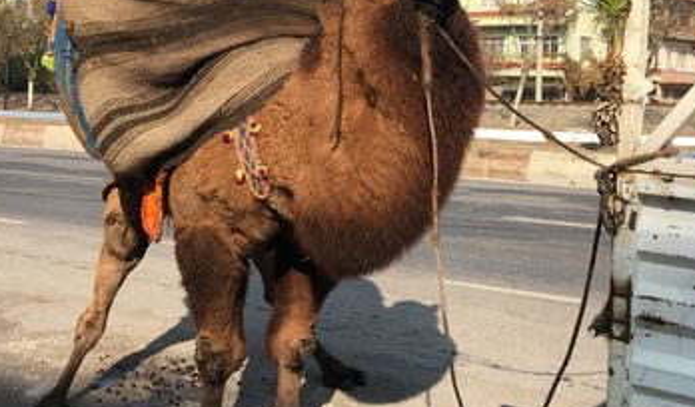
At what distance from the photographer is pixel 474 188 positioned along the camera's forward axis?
16.8 meters

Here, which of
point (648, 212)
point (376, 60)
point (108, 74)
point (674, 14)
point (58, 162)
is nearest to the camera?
point (648, 212)

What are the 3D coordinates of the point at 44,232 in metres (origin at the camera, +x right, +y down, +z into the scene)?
(-3.30, 0.31, 11.24)

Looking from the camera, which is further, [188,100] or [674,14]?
[674,14]

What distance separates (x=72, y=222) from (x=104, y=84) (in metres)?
7.98

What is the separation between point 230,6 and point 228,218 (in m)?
0.95

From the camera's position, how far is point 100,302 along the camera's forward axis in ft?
17.9

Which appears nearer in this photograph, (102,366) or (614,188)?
(614,188)

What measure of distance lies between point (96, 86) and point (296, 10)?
954mm

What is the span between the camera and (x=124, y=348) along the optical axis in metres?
6.44

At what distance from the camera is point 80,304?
751 centimetres

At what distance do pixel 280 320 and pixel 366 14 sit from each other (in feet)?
5.05

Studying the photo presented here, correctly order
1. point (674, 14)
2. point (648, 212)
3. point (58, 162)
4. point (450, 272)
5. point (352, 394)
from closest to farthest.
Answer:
point (648, 212)
point (352, 394)
point (450, 272)
point (58, 162)
point (674, 14)

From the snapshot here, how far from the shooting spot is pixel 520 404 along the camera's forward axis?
525 cm

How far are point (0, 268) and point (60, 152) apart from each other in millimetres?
17455

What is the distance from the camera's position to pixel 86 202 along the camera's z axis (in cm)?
1428

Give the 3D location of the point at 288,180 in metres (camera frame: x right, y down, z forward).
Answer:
(-0.23, -0.09, 3.96)

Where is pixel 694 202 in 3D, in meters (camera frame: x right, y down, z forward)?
(0.90, 0.00, 2.63)

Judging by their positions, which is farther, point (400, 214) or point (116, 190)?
point (116, 190)

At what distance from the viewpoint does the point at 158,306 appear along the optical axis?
24.8 ft

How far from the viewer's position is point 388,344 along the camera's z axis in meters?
6.48

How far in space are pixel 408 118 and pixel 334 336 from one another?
3275 millimetres

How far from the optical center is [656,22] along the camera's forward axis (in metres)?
34.5
